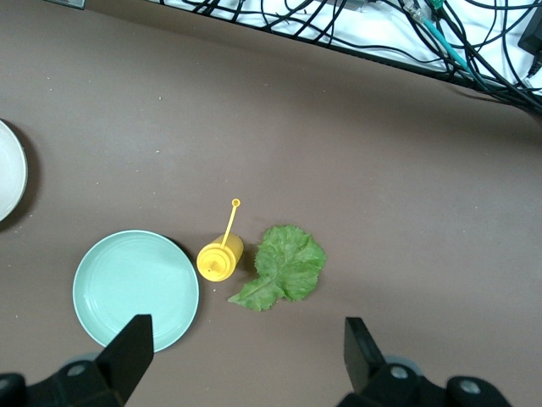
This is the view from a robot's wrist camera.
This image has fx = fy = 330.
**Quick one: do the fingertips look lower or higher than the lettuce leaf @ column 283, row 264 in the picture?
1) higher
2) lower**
2)

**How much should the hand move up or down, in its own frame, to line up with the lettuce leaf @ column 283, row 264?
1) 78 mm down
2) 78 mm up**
1)

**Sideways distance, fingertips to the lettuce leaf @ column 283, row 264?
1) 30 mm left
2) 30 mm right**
2)

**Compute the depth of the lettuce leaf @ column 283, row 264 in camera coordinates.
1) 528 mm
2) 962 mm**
1)

